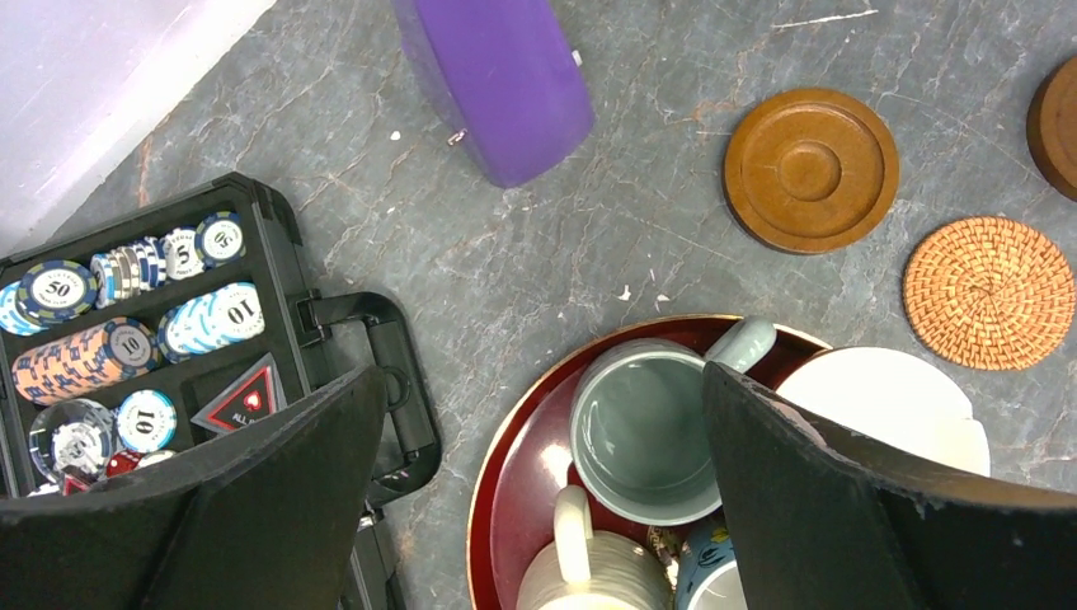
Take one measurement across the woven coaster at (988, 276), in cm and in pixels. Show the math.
Real span ≈ 9.6 cm
Edges: (989, 217), (989, 369)
Span in the image = 369 - 217 = 152 px
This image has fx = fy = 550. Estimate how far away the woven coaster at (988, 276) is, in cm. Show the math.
Depth = focal length × real span / span in the image = 550 × 9.6 / 152 = 34.7 cm
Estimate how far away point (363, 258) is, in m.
0.40
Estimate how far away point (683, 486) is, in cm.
33.5
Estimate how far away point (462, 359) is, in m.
0.39
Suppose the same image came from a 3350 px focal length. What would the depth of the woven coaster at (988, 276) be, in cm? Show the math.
Depth = focal length × real span / span in the image = 3350 × 9.6 / 152 = 211.6 cm
